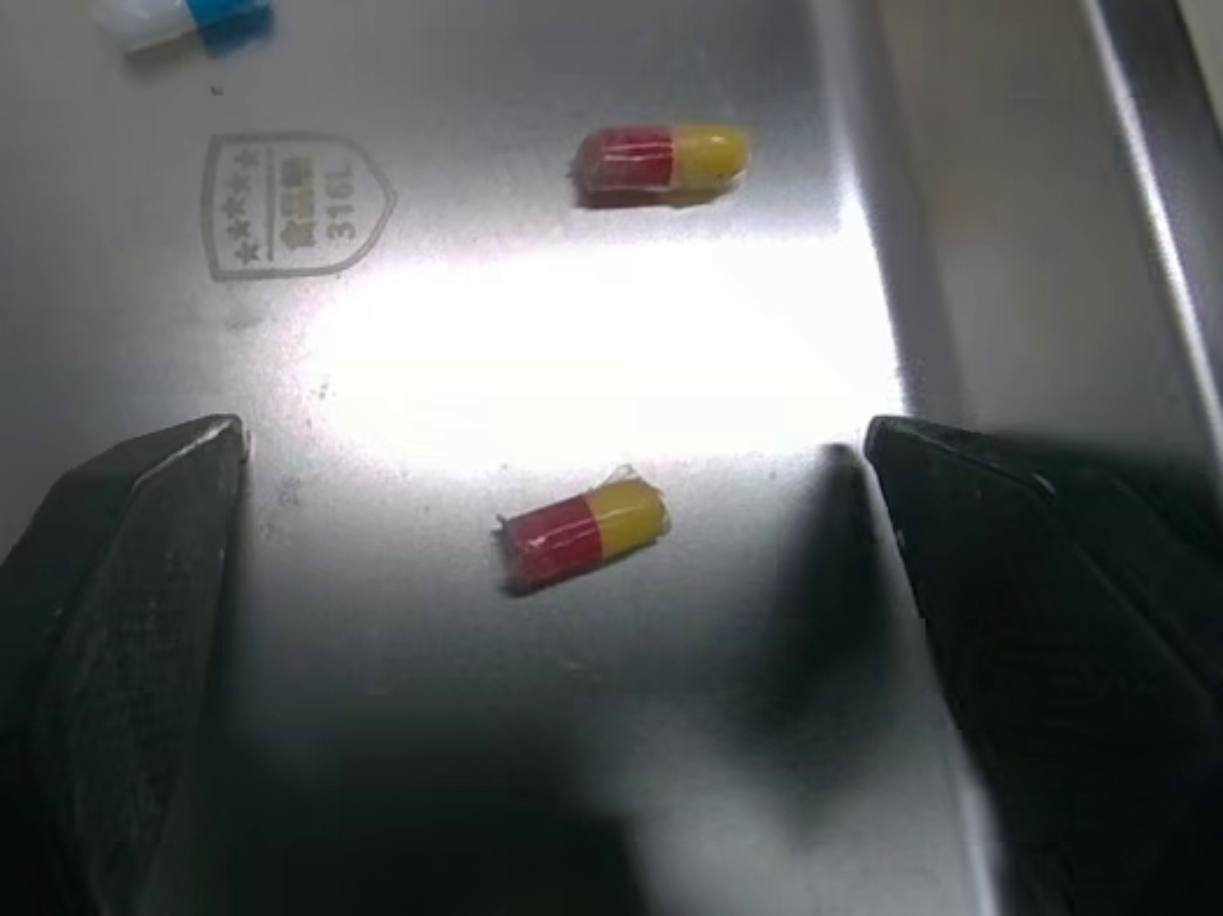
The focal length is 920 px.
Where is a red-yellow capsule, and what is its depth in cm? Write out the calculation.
Position in the image: (584, 526)
Edge pixels: (503, 562), (664, 500)
Size in pixels = √((664 - 503)² + (562 - 500)²) = 173 px
Physical size ≈ 1.9 cm
Distance = focal length · physical size / size in pixels = 920 · 1.9 / 173 = 10.1 cm
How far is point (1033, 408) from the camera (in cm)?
9.6
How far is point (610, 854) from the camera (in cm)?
9.4
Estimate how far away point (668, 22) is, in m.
0.122
